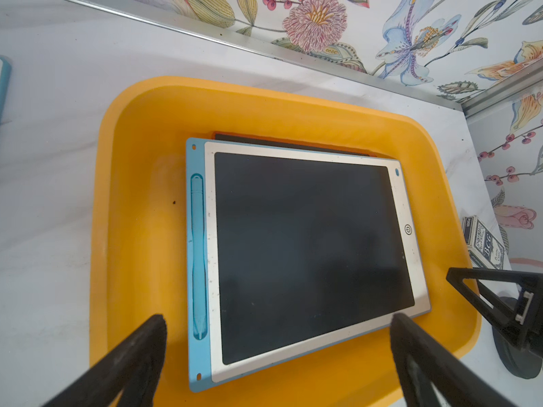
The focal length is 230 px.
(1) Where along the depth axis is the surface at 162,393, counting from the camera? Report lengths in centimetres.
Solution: Close to 16.9 centimetres.
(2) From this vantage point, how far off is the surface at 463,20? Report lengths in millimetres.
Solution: Its depth is about 324 millimetres.
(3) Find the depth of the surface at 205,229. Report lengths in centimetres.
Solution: Estimated at 19.4 centimetres.
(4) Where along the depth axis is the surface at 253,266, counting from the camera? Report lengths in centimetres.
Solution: 20.7 centimetres, roughly.
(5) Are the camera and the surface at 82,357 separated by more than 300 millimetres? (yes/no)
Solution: No
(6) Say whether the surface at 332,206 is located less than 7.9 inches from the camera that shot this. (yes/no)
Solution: No
